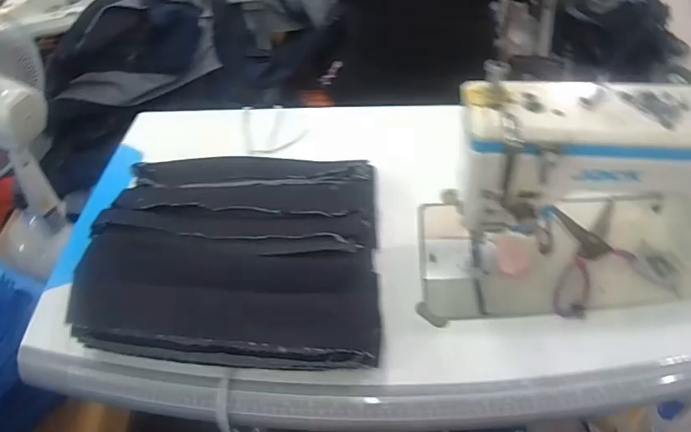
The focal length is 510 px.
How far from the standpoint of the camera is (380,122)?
32.28 inches

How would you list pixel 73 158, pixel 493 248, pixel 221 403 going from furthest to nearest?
pixel 73 158, pixel 493 248, pixel 221 403

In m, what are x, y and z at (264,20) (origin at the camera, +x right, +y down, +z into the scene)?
(-0.232, -0.528, 1.325)

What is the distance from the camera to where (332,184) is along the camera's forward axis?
0.637 metres

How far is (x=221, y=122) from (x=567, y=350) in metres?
0.633

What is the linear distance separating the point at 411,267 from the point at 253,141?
1.143 ft

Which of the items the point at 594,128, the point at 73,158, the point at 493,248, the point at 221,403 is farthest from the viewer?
the point at 73,158

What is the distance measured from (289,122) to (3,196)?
0.867m

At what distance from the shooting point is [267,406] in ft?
1.671

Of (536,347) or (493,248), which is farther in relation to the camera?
(493,248)

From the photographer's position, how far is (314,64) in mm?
1301

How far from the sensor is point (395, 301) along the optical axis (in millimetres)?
578

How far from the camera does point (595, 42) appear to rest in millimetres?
1984

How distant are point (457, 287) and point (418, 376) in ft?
0.416

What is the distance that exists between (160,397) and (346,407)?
0.204 m

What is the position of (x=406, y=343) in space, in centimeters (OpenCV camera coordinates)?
(6.4, 13.8, 54.0)

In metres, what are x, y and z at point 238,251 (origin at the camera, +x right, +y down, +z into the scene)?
(-0.114, 0.039, 0.540)

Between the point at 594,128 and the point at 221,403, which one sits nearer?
the point at 594,128

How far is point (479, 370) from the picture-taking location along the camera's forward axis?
1.656 feet

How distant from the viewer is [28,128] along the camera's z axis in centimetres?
77.5

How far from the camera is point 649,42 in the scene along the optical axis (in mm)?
1899

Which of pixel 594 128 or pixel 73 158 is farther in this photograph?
pixel 73 158

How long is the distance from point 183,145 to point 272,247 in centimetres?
34.6
